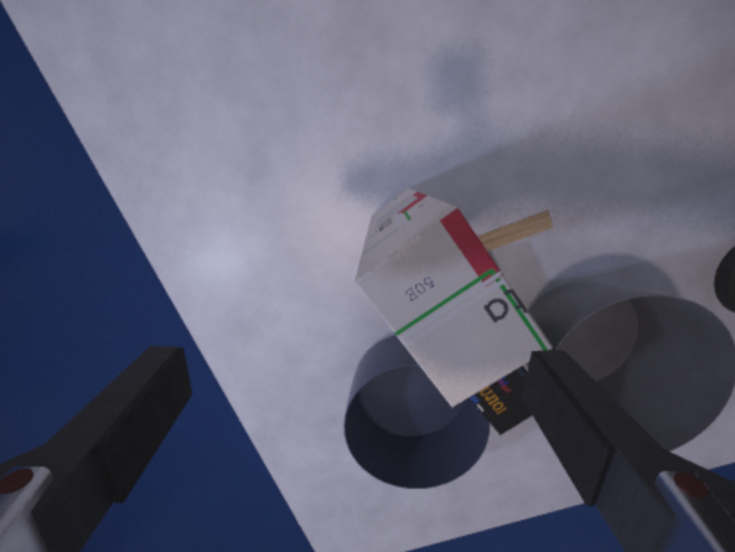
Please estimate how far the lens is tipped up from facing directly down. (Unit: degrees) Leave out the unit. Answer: 15
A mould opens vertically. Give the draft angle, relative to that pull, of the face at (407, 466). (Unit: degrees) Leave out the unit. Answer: 2
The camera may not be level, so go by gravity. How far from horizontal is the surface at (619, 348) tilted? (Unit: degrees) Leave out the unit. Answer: 0
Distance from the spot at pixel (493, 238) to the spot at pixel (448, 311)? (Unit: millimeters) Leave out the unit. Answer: 270
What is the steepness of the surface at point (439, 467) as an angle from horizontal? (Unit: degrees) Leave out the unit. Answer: 88
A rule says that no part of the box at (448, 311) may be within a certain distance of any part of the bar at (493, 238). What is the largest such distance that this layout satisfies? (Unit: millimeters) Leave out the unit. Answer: 34
